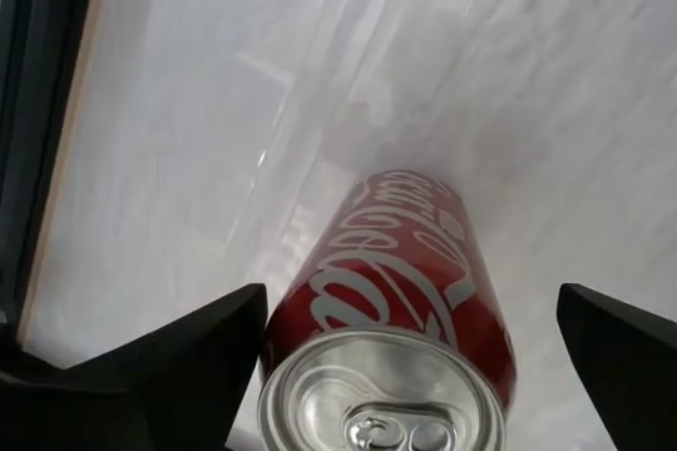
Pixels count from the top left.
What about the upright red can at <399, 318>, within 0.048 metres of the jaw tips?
Yes.
